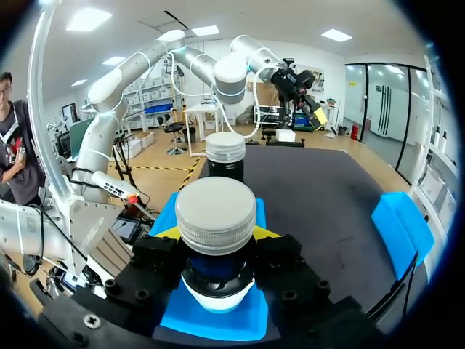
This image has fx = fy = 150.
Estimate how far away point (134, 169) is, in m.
2.09
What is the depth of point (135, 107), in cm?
396.2
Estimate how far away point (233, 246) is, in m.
0.07
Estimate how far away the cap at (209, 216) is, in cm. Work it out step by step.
True span ≈ 3.8 cm
Endpoints: (176, 216), (255, 216)
Span in pixels = 255 - 176 = 79 px
Depth = focal length × true span / span in pixels = 150 × 3.8 / 79 = 7.2 cm
